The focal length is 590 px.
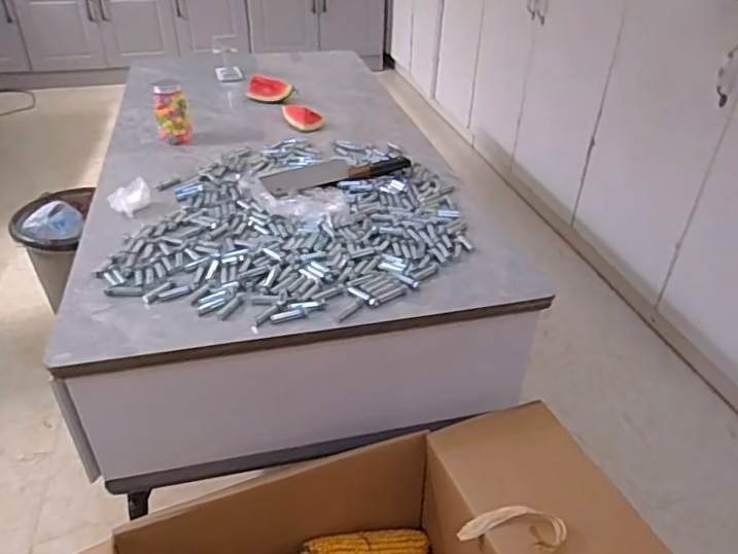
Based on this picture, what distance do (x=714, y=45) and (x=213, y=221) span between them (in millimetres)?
1035

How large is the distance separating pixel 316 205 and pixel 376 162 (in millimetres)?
234

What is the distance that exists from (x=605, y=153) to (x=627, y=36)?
30.9 centimetres

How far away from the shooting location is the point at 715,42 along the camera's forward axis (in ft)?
3.817

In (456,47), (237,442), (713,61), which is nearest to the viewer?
(237,442)

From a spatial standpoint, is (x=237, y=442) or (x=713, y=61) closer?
(x=237, y=442)

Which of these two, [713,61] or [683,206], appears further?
[683,206]

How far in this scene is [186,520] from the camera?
3.087ft

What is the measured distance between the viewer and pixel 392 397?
3.427 feet

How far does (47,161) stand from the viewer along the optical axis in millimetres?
2498

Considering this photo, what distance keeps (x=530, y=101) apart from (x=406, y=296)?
131.6 cm

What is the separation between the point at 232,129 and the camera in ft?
4.431

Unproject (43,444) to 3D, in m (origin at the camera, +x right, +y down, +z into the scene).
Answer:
(-0.698, 0.359, 1.256)

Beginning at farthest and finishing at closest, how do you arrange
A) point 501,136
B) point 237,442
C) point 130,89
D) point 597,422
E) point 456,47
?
point 456,47 → point 501,136 → point 130,89 → point 597,422 → point 237,442

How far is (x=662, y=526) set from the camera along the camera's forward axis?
1121 millimetres

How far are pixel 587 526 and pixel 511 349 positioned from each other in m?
0.296

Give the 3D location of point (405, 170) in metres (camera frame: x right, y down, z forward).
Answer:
(0.072, -0.214, 1.177)

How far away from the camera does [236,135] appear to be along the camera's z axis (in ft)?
4.340

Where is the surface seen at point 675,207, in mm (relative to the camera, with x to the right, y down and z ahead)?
(696, -158, 1327)

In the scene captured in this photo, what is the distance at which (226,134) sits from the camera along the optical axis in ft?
4.372

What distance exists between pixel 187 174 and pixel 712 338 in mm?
1205

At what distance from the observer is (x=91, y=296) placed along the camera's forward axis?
82.5cm

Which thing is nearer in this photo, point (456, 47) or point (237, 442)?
point (237, 442)
